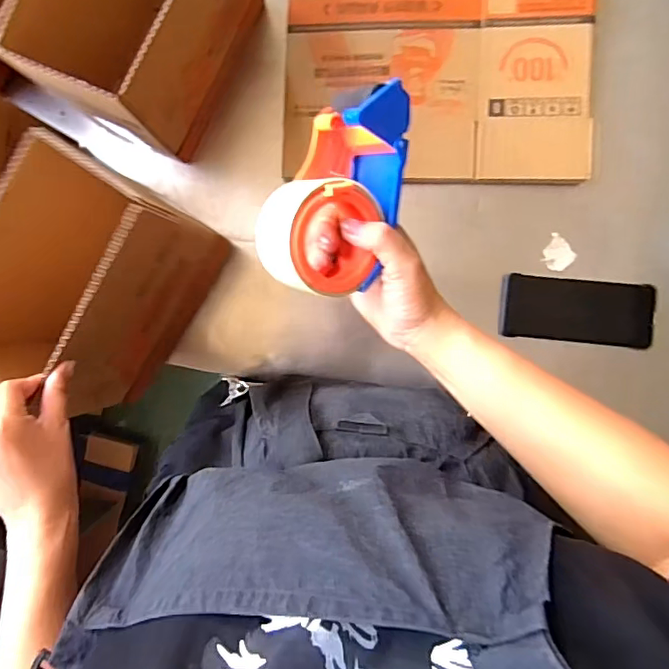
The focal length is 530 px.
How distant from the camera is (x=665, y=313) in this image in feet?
2.207

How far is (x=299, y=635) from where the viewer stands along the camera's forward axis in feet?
0.715

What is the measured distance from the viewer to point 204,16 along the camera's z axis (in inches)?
19.79

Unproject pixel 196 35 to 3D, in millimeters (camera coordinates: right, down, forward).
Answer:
(-142, -307, 509)

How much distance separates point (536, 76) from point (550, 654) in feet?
2.080

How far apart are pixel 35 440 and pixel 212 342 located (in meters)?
0.314

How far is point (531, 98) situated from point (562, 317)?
26.1cm

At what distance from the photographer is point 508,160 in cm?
65.1

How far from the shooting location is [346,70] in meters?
0.638

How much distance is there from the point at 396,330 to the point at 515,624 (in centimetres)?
24.1

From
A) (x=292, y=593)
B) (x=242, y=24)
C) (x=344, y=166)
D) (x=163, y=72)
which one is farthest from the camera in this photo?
(x=242, y=24)

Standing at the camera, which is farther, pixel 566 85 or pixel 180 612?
pixel 566 85

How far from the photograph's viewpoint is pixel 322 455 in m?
0.412

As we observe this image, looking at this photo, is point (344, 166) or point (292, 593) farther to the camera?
point (344, 166)

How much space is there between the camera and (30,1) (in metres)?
0.430

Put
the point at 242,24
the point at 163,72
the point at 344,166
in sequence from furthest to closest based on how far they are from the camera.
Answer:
the point at 242,24, the point at 163,72, the point at 344,166

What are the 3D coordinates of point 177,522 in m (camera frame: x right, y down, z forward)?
(-0.092, 0.106, 0.305)

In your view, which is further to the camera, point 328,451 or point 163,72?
point 163,72

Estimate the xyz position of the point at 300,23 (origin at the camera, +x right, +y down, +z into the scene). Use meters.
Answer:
(-0.044, -0.391, 0.639)

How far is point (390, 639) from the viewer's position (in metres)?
0.228

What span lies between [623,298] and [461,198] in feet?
0.694

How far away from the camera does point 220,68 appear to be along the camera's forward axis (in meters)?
0.602

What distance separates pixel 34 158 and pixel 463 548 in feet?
1.481
